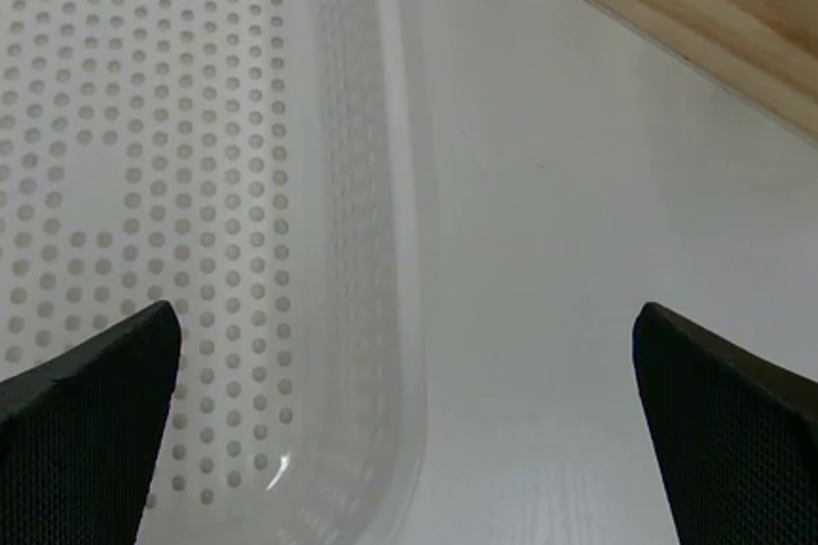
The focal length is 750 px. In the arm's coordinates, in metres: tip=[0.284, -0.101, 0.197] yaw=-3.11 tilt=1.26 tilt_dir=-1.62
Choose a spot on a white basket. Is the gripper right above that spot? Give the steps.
White basket: pixel (109, 65)
Spot straight below the gripper: (311, 430)
Gap right in the image ≈ -0.099 m
Gap up in the image ≈ 0.160 m
Image right, in the arm's axes = (cos(yaw), sin(yaw)) = (cos(-3.11), sin(-3.11)) = (-1.000, -0.032)
Image up, in the arm's axes = (-sin(yaw), cos(yaw)) = (0.032, -1.000)
Move = gap right × image right + gap up × image up = -0.099 × (-1.000, -0.032) + 0.160 × (0.032, -1.000) = (0.104, -0.157) m
Target = tip + move = (0.284, -0.101) + (0.104, -0.157) = (0.388, -0.258) m
Distance to move = √(0.104² + (-0.157)²) = 0.188 m
Lined up (within 0.02 m)? 0.188 ≥ 0.02, so no
